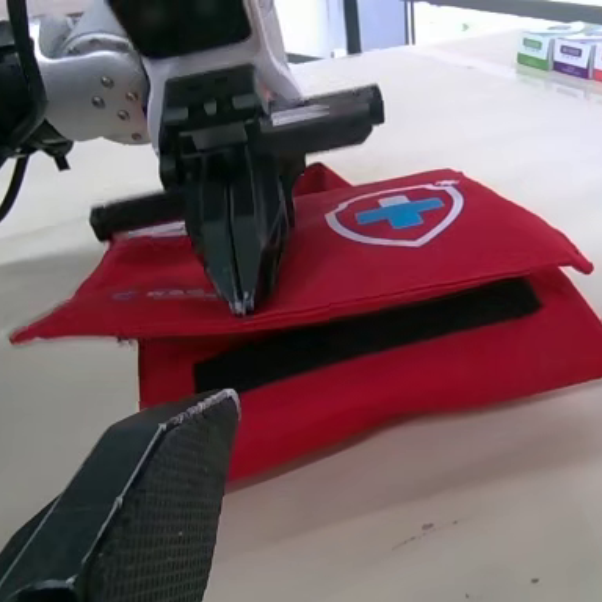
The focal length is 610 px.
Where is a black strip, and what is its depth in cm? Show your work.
Position in the image: (314, 353)
Opposite edges: (194, 379), (532, 289)
Span in pixels = √((532 - 194)² + (379 - 289)²) = 350 px
Actual span ≈ 13.5 cm
Depth = focal length × actual span / span in pixels = 610 × 13.5 / 350 = 23.5 cm
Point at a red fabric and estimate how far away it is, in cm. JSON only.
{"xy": [148, 293], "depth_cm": 21.4}
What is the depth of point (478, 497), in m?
0.204
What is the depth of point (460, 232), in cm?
22.5
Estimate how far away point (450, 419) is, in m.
0.237
